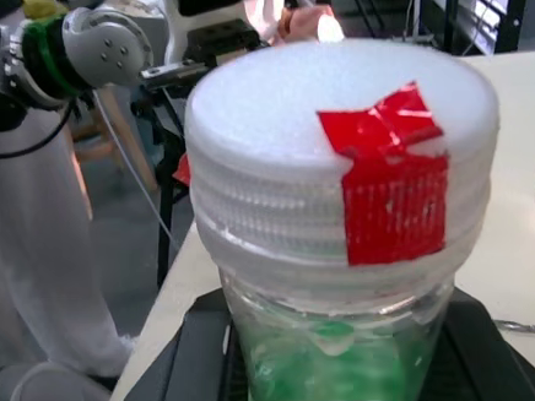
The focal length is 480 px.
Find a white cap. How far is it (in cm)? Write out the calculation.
Pixel: (268, 173)
Edge pixels: (192, 171), (488, 171)
Size in the image = 488 - 192 = 296 px
Real size ~ 3.6 cm
Distance = focal length * real size / size in the image = 480 * 3.6 / 296 = 5.8 cm
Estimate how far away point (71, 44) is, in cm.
34.5
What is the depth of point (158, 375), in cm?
6.5
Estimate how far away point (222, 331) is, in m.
0.070
